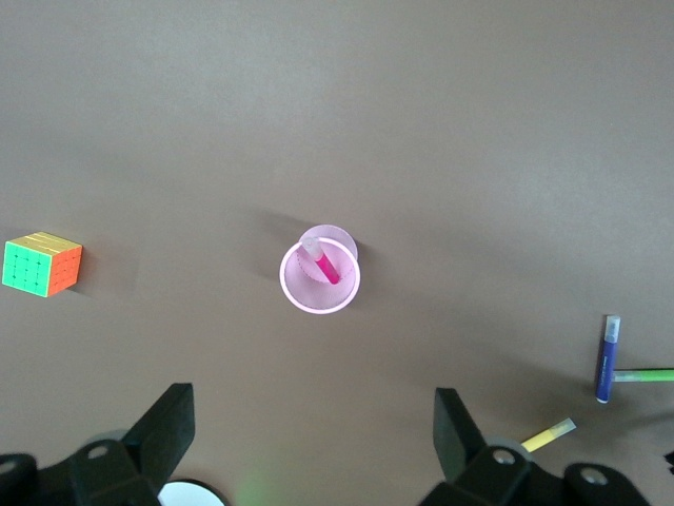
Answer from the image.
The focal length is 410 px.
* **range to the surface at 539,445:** 24 in.
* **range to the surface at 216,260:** 22 in.
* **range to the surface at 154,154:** 21 in.
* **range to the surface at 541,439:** 24 in.
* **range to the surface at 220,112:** 20 in.
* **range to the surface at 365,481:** 25 in.
